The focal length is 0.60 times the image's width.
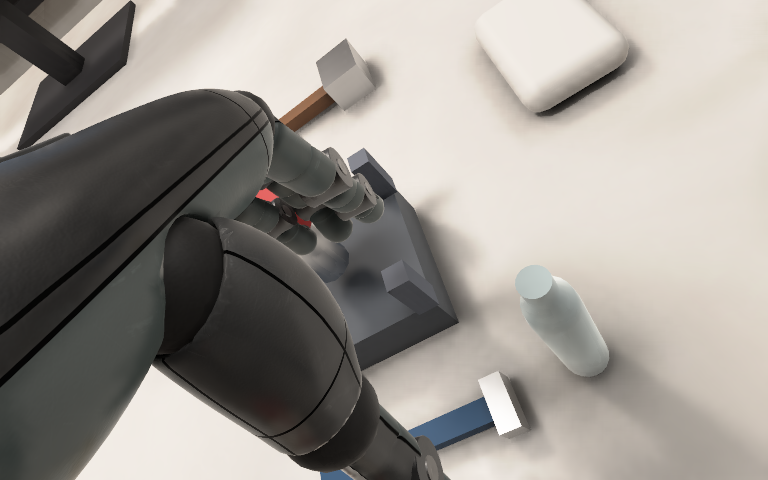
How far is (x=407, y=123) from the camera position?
48.5cm

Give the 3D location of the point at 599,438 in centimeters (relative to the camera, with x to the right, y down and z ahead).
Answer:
(12.7, 11.7, 27.9)

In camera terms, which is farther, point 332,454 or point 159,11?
point 159,11

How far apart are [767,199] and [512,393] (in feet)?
0.647

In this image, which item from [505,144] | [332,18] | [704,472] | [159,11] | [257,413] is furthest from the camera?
[159,11]

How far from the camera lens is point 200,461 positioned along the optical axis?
0.426m

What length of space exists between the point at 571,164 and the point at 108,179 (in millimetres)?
352

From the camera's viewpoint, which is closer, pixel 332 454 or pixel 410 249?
pixel 332 454

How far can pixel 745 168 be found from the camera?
0.304 metres

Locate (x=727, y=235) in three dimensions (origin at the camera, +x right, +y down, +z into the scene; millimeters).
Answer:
(213, -3, 292)

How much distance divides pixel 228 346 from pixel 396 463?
2.74 inches

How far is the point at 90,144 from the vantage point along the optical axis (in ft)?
0.273

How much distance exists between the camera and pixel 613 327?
30.2cm

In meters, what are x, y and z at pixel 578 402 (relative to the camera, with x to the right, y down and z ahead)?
(0.121, 0.101, 0.293)

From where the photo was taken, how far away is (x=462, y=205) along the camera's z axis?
404mm

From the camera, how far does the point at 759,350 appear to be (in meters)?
0.259

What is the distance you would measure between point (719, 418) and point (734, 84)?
0.750 ft

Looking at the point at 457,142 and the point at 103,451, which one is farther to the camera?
the point at 103,451

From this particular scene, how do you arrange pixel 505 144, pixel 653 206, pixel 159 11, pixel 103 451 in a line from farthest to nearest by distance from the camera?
1. pixel 159 11
2. pixel 103 451
3. pixel 505 144
4. pixel 653 206

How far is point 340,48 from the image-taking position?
537mm

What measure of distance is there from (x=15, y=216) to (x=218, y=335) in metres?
0.035

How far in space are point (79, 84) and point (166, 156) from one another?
1241 millimetres

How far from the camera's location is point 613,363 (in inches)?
11.52
